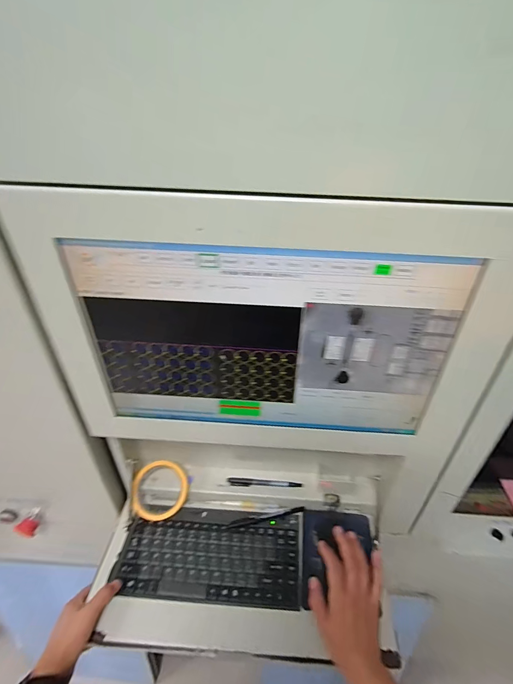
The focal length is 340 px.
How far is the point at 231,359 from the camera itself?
0.400 m

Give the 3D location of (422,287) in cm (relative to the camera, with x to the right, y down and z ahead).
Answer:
(16.5, -5.5, 32.2)

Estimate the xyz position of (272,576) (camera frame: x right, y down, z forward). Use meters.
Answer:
(0.027, 0.367, 0.546)

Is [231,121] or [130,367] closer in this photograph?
[130,367]

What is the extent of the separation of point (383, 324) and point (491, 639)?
152.3cm

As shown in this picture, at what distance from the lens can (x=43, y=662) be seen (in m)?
0.442

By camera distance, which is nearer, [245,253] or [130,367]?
[245,253]

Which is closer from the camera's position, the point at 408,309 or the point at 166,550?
the point at 408,309

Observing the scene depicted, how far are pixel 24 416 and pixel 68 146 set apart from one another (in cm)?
114.3

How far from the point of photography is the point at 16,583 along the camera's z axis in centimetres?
122.6

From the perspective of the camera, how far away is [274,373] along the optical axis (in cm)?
41.1

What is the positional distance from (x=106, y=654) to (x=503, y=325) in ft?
4.465

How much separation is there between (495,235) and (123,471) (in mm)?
626

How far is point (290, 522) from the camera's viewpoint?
0.612 m

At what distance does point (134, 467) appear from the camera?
2.023ft

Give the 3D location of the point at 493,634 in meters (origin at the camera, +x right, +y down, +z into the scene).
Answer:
(0.839, 1.026, 1.189)

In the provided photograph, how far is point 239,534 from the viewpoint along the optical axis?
596 millimetres

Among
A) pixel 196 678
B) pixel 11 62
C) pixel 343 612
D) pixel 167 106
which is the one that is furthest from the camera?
pixel 196 678

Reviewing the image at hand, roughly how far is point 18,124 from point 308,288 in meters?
0.330

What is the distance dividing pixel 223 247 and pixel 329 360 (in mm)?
175

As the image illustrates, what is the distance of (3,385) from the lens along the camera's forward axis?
1135 millimetres

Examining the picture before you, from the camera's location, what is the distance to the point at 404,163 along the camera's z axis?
609mm

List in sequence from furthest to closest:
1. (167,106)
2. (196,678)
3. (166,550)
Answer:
(196,678), (166,550), (167,106)
